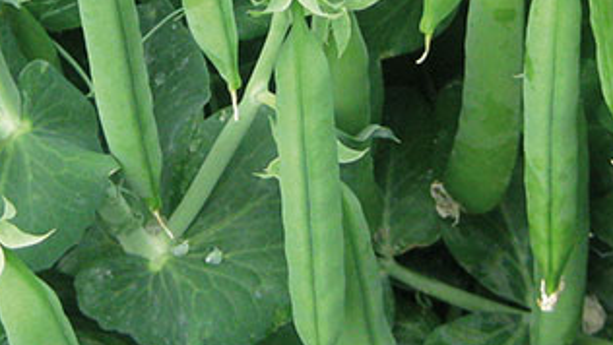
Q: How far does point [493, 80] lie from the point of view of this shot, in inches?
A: 18.6 in
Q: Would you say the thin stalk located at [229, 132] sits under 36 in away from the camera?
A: yes
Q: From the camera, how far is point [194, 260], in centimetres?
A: 46.1 cm
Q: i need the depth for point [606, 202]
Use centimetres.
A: 48.2 cm
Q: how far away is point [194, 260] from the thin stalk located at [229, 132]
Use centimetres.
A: 2.9 cm
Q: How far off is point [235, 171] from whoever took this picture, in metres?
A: 0.470 m
